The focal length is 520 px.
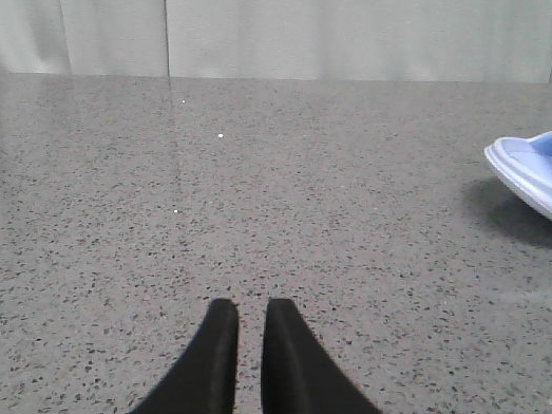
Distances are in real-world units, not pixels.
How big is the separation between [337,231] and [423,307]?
0.243 feet

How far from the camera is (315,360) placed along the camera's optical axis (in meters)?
0.09

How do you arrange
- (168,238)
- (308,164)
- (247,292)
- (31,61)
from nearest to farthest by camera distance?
(247,292) < (168,238) < (308,164) < (31,61)

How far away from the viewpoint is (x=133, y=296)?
0.25 metres

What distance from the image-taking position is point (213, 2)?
0.57 meters

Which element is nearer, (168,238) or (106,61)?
(168,238)

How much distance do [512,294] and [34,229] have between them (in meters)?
0.26

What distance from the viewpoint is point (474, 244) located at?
300 mm

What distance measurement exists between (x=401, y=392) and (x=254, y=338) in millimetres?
63

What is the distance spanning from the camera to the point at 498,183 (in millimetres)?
370

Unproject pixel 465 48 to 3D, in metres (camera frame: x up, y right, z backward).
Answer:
(0.179, 0.213, -0.593)

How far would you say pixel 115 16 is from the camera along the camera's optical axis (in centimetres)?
57.9

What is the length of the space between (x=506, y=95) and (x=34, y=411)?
527mm

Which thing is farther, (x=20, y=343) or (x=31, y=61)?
(x=31, y=61)

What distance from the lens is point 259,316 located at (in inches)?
9.46

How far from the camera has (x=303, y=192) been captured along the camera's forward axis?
0.35 meters

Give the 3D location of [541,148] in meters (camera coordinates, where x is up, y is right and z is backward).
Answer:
(0.035, 0.159, -0.322)

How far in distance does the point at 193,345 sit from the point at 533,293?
22.2 centimetres

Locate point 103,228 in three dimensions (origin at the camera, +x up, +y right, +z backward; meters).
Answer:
(-0.013, -0.102, -0.305)

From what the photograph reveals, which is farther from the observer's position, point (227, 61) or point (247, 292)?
point (227, 61)

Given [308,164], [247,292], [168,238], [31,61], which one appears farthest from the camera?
[31,61]

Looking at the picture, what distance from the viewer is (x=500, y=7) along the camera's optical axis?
0.57m

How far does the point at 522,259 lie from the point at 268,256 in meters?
0.14
